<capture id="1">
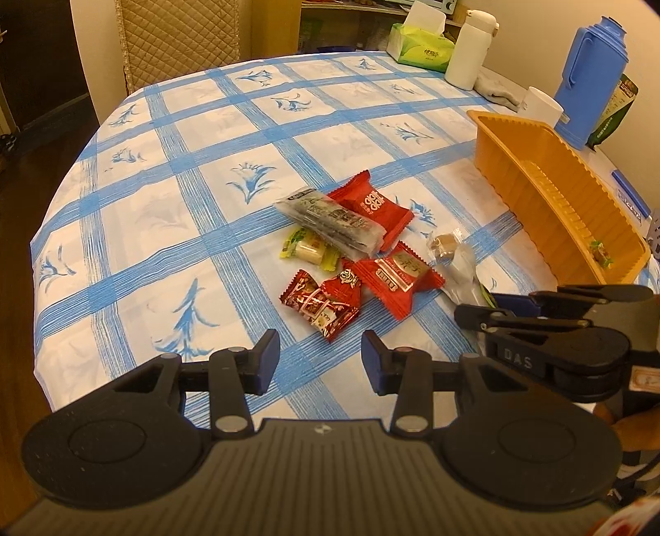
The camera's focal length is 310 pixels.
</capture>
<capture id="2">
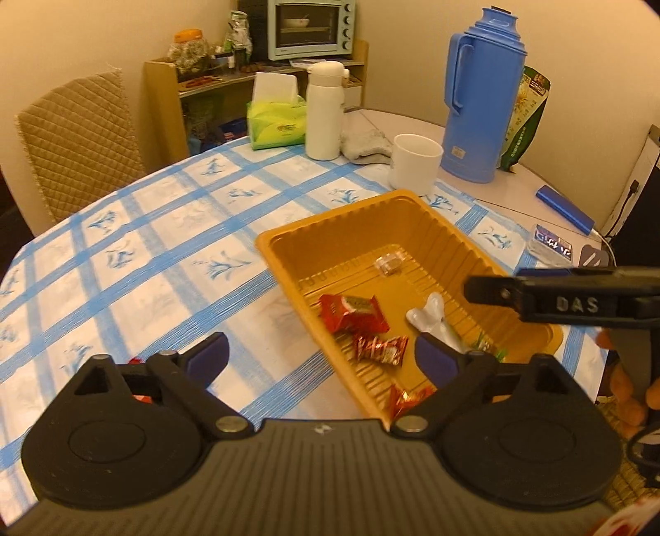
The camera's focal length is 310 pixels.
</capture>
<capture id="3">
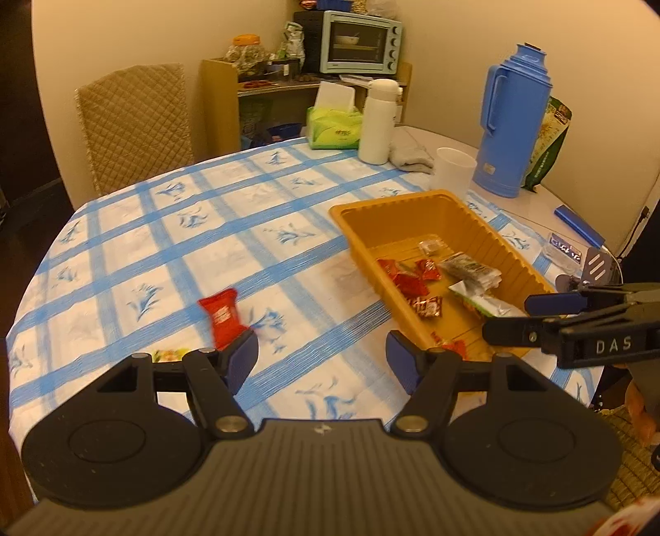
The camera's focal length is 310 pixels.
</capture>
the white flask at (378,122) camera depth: 22.9 in.
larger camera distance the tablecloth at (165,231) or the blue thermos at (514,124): The blue thermos.
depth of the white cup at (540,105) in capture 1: 16.1 in.
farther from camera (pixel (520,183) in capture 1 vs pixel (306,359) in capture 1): Pixel (520,183) in capture 1.
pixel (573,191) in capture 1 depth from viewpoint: 13.5 in.
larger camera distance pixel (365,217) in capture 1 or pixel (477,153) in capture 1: Pixel (477,153) in capture 1.
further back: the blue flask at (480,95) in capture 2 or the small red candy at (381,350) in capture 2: The blue flask.
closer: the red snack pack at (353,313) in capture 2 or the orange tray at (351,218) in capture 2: The red snack pack.
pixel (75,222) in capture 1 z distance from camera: 9.4 in.
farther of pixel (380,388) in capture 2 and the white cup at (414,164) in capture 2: The white cup at (414,164) in capture 2.
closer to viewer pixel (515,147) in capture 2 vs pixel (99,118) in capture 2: Pixel (515,147) in capture 2.
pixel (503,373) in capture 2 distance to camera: 3.1 in.
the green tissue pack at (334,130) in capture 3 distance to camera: 25.7 in.
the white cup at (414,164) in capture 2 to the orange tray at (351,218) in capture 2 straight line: 6.8 in.
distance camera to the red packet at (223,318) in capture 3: 11.9 in.
